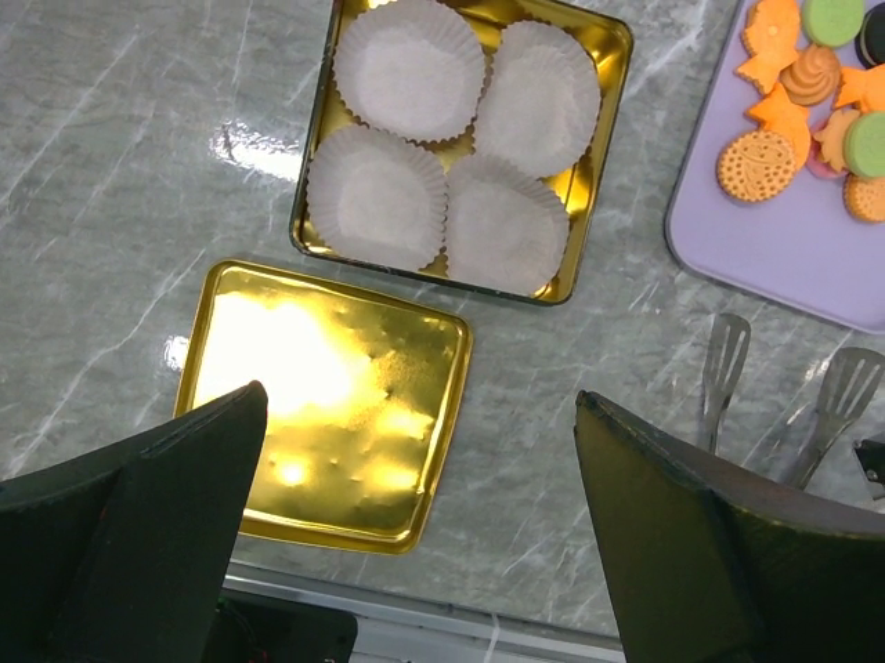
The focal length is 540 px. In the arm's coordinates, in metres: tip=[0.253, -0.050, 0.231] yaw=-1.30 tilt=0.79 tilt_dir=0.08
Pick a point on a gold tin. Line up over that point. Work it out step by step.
Gold tin: at (361, 369)
Going straight down, the gripper lands at: (373, 327)
Error right in the image ≈ -0.008 m
Error up in the image ≈ -0.029 m
Image right, in the arm's axes = (cos(yaw), sin(yaw)) = (cos(-1.30), sin(-1.30)) = (0.267, -0.964)
Image up, in the arm's axes = (-sin(yaw), cos(yaw)) = (0.964, 0.267)
Move = error right * image right + error up * image up = -0.008 * (0.267, -0.964) + (-0.029) * (0.964, 0.267) = (-0.030, 0.000) m
Goal = tip + move = (0.253, -0.050) + (-0.030, 0.000) = (0.223, -0.050) m
Distance to move = sqrt((-0.030)^2 + 0.000^2) = 0.030 m
Lined up before moving (within 0.02 m)? 0.030 >= 0.02, so no
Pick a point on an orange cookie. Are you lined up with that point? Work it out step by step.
Orange cookie: at (757, 166)
Going straight down, the gripper lands at: (373, 327)
Error right in the image ≈ 0.259 m
Error up in the image ≈ 0.112 m
Image right, in the arm's axes = (cos(yaw), sin(yaw)) = (cos(-1.30), sin(-1.30)) = (0.267, -0.964)
Image up, in the arm's axes = (-sin(yaw), cos(yaw)) = (0.964, 0.267)
Move = error right * image right + error up * image up = 0.259 * (0.267, -0.964) + 0.112 * (0.964, 0.267) = (0.177, -0.220) m
Goal = tip + move = (0.253, -0.050) + (0.177, -0.220) = (0.430, -0.270) m
Distance to move = sqrt(0.177^2 + (-0.220)^2) = 0.282 m
Lined up (within 0.02 m)? 0.282 >= 0.02, so no
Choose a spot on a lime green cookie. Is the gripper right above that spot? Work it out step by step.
Lime green cookie: at (862, 159)
Going straight down, the gripper lands at: (373, 327)
Error right in the image ≈ 0.332 m
Error up in the image ≈ 0.118 m
Image right, in the arm's axes = (cos(yaw), sin(yaw)) = (cos(-1.30), sin(-1.30)) = (0.267, -0.964)
Image up, in the arm's axes = (-sin(yaw), cos(yaw)) = (0.964, 0.267)
Move = error right * image right + error up * image up = 0.332 * (0.267, -0.964) + 0.118 * (0.964, 0.267) = (0.202, -0.289) m
Goal = tip + move = (0.253, -0.050) + (0.202, -0.289) = (0.455, -0.339) m
Distance to move = sqrt(0.202^2 + (-0.289)^2) = 0.353 m
Lined up (within 0.02 m)? 0.353 >= 0.02, so no
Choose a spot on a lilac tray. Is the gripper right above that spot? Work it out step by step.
Lilac tray: at (794, 249)
Going straight down, the gripper lands at: (373, 327)
Error right in the image ≈ 0.312 m
Error up in the image ≈ 0.058 m
Image right, in the arm's axes = (cos(yaw), sin(yaw)) = (cos(-1.30), sin(-1.30)) = (0.267, -0.964)
Image up, in the arm's axes = (-sin(yaw), cos(yaw)) = (0.964, 0.267)
Move = error right * image right + error up * image up = 0.312 * (0.267, -0.964) + 0.058 * (0.964, 0.267) = (0.139, -0.285) m
Goal = tip + move = (0.253, -0.050) + (0.139, -0.285) = (0.392, -0.335) m
Distance to move = sqrt(0.139^2 + (-0.285)^2) = 0.317 m
Lined up (within 0.02 m)? 0.317 >= 0.02, so no
